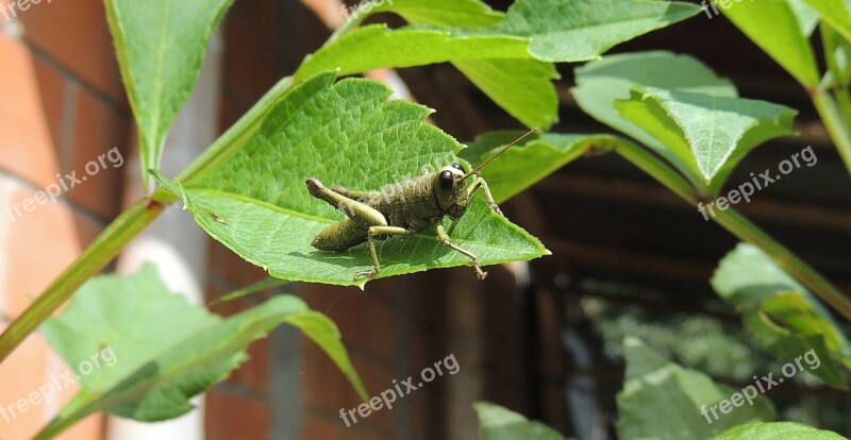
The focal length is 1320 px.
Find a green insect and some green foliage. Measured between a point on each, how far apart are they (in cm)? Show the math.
Green insect: pixel (401, 209), depth: about 21.5 cm
Green foliage: pixel (328, 153), depth: about 20.2 cm
Offset in the image plane: about 1.4 cm
Depth offset = 21.5 - 20.2 = 1.3 cm
Distance = sqrt(offset in the image plane^2 + depth offset^2) = sqrt(1.4^2 + 1.3^2) = 1.9 cm
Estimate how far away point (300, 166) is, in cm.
20.4
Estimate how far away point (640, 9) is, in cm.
21.6
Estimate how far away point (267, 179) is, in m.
0.205
